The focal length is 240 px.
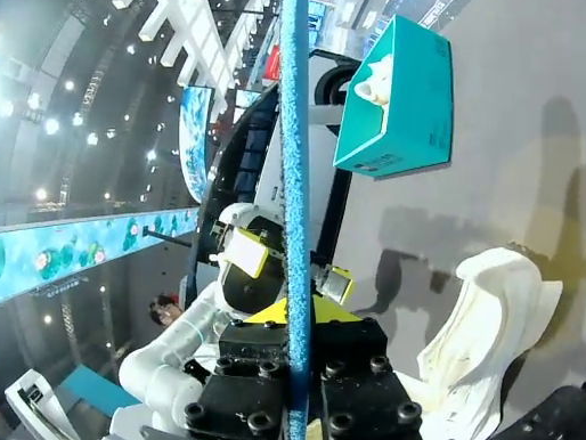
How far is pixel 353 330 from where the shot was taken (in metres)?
0.082

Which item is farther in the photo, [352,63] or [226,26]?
[226,26]

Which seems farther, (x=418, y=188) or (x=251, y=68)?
(x=251, y=68)

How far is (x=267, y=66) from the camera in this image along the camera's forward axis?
6350 mm

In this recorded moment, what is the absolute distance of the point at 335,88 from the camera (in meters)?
2.568

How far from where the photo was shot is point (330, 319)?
0.304 ft

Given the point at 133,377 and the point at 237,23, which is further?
the point at 237,23

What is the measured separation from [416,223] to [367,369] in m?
0.438

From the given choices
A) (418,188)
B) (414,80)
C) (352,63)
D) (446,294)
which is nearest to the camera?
(446,294)

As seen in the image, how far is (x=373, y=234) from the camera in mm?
649

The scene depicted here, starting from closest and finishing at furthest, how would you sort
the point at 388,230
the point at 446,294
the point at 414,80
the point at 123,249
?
the point at 446,294, the point at 414,80, the point at 388,230, the point at 123,249

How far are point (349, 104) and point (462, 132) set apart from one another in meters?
0.444

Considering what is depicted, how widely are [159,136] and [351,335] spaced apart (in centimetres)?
756.8

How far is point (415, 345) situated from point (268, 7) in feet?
31.528

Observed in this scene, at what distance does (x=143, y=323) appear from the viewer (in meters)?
6.331

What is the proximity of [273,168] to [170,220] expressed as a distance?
6185mm

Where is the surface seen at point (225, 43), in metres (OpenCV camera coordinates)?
(-2.343, -5.829, 6.278)

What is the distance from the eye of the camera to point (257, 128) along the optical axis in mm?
2699

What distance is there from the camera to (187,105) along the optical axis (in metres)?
6.366

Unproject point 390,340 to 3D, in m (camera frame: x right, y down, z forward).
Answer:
(0.196, 0.248, 0.422)

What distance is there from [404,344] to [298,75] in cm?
46.3

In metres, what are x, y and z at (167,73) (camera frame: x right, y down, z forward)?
(-3.679, -4.141, 5.322)

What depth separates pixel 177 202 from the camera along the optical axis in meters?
7.453
